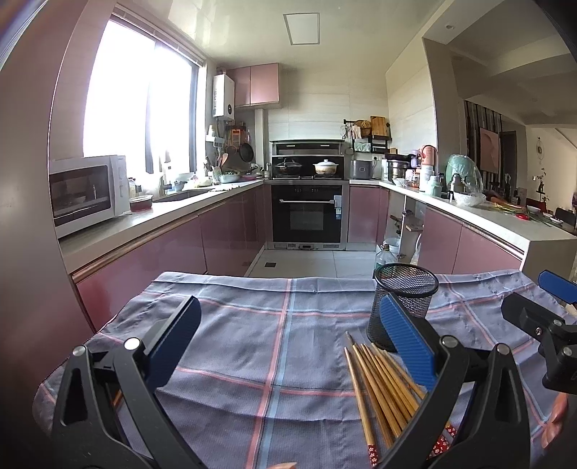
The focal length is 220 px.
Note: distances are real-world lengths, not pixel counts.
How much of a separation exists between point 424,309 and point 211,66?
112.10 inches

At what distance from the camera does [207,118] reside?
2046 mm

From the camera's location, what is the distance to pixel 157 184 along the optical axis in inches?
51.34

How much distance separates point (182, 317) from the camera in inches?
3.50

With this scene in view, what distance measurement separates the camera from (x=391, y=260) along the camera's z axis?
1.686 meters

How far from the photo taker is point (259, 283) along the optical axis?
1.407 ft

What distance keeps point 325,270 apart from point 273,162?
1505 mm

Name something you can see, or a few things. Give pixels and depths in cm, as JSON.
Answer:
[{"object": "chopsticks", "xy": [379, 386], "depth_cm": 19.4}, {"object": "cup", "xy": [417, 305], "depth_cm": 22.4}, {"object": "cloth-covered table", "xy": [252, 307], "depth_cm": 36.1}]

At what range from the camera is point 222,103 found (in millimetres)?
2103

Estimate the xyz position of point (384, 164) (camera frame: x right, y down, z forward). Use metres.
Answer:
(1.048, -0.766, 2.244)

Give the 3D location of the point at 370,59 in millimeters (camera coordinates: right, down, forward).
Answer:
(959, -2083, 1935)

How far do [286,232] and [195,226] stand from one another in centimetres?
155.5

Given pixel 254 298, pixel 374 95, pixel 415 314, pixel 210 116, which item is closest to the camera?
pixel 415 314

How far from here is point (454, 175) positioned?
3.576ft

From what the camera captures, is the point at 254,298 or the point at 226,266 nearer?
the point at 254,298

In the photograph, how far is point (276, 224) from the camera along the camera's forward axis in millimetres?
2481

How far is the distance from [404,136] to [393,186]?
2.832 feet

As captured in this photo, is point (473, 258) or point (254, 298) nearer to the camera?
point (254, 298)
